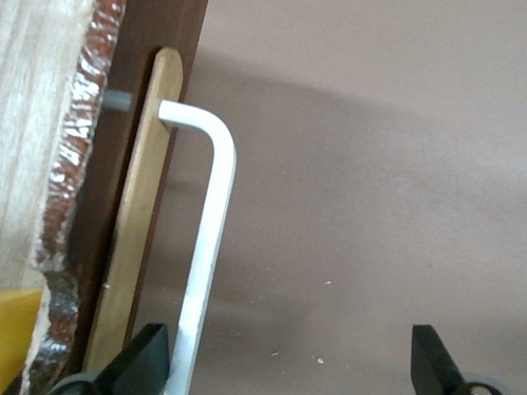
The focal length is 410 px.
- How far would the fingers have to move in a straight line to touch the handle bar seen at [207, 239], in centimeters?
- 6 cm in a straight line.
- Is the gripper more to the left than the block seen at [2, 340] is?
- no
